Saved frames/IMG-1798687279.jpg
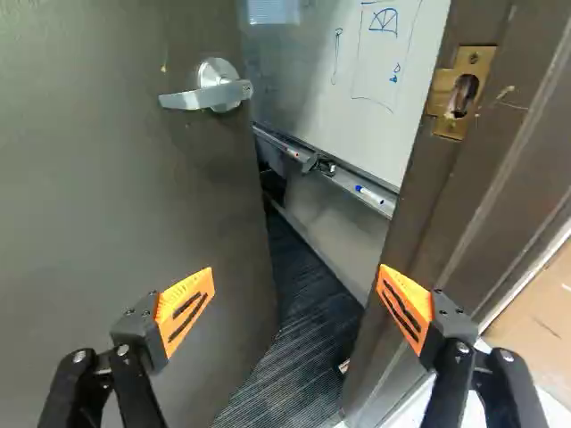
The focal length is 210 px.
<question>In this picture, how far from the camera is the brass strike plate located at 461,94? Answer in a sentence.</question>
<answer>In this image, the depth of the brass strike plate located at 461,94 is roughly 180 millimetres.</answer>
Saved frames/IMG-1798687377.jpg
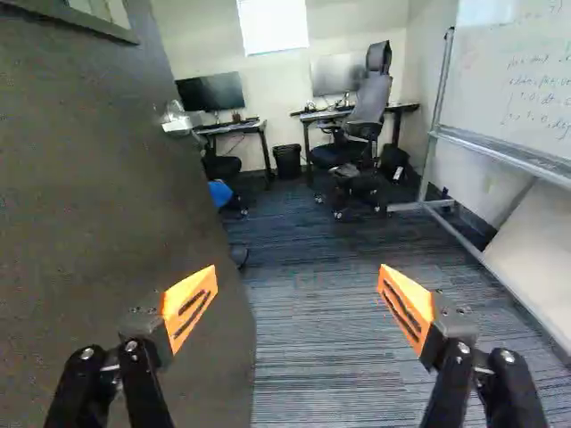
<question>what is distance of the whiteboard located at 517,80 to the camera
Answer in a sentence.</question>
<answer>Along the camera's viewing axis, the whiteboard located at 517,80 is 848 millimetres out.</answer>
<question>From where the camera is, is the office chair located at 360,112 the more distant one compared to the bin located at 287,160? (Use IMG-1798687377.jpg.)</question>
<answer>no</answer>
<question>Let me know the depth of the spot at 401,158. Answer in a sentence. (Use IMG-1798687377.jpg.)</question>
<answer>The estimated depth of the spot at 401,158 from the camera is 2414 millimetres.</answer>
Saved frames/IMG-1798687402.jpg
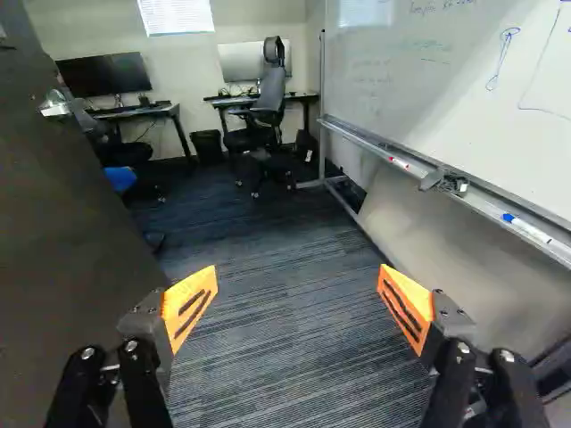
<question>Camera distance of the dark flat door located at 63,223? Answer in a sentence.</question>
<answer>The range from the camera to the dark flat door located at 63,223 is 516 millimetres.</answer>
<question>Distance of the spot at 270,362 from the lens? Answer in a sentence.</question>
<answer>The picture puts the spot at 270,362 at a depth of 930 millimetres.</answer>
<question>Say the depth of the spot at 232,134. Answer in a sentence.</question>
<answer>The camera sees the spot at 232,134 at a depth of 2007 millimetres.</answer>
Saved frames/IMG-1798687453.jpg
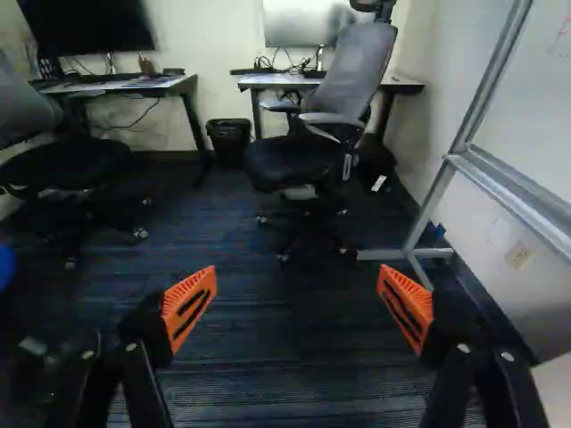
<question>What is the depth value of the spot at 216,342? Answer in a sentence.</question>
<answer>In camera coordinates, the spot at 216,342 has a depth of 907 millimetres.</answer>
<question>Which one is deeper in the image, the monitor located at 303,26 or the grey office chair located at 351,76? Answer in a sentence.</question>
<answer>Given the grey office chair located at 351,76 and the monitor located at 303,26, the farther one from the lens is the monitor.</answer>
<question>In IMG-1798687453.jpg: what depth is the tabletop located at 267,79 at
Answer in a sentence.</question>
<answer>The camera sees the tabletop located at 267,79 at a depth of 1456 millimetres.</answer>
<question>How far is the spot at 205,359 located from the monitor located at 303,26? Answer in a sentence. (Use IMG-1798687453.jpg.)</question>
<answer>distance from the spot at 205,359 to the monitor located at 303,26 is roughly 2084 millimetres</answer>
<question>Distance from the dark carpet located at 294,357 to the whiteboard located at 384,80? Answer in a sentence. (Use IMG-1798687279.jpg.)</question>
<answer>The segment joining the whiteboard located at 384,80 and the dark carpet located at 294,357 has a length of 1064 millimetres.</answer>
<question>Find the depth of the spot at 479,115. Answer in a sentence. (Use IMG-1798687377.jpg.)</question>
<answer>From the lens, the spot at 479,115 is about 1083 millimetres away.</answer>
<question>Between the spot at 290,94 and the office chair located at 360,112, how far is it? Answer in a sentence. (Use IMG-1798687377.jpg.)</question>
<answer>The office chair located at 360,112 and the spot at 290,94 are 1202 millimetres apart.</answer>
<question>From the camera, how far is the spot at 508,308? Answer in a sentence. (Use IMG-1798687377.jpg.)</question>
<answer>In camera coordinates, the spot at 508,308 has a depth of 1018 millimetres.</answer>
